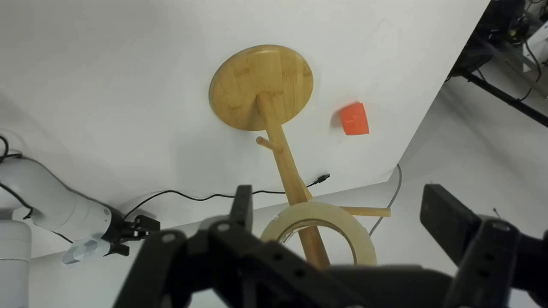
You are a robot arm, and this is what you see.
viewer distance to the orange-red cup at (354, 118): 56 centimetres
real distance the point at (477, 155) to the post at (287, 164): 86 centimetres
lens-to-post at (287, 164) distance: 40 centimetres
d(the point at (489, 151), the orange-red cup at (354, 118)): 70 centimetres
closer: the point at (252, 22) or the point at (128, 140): the point at (252, 22)
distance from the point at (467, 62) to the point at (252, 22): 90 centimetres
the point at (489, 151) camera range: 100 centimetres
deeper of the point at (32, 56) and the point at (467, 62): the point at (467, 62)
